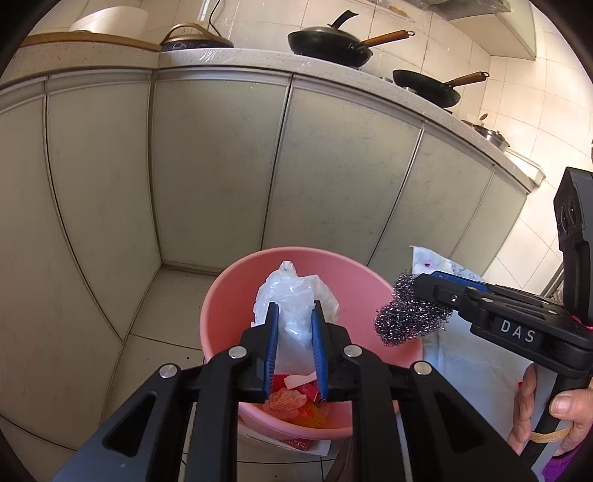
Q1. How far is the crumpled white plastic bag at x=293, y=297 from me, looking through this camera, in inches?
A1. 5.0 in

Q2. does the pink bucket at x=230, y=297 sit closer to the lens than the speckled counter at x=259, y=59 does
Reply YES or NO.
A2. YES

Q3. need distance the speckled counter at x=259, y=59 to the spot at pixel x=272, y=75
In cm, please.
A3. 5.5 cm

